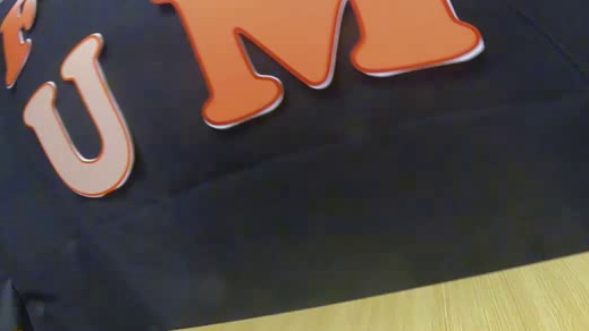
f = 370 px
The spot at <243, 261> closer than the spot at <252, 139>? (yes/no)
no
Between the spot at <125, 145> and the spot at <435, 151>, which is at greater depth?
spot at <125, 145>
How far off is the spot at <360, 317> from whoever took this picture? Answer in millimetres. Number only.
548
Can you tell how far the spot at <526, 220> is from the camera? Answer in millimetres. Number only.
468
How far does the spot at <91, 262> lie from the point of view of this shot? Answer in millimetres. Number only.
690
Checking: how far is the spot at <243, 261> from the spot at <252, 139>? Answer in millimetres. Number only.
249
